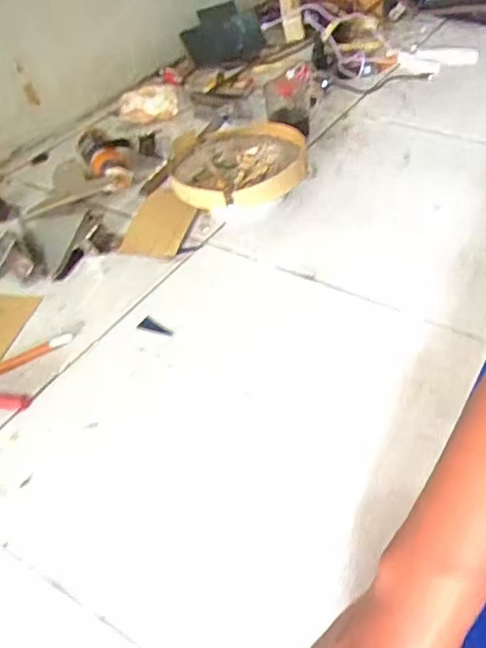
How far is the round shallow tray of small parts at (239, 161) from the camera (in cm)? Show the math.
Edges: (169, 181), (307, 155)
Physical span ≈ 19.0 cm
Apparent span = √((307 - 169)² + (181 - 155)²) = 140 px
Focal length ≈ 550 px
Distance from the camera = focal length · physical span / apparent span = 550 · 19.0 / 140 = 74.6 cm
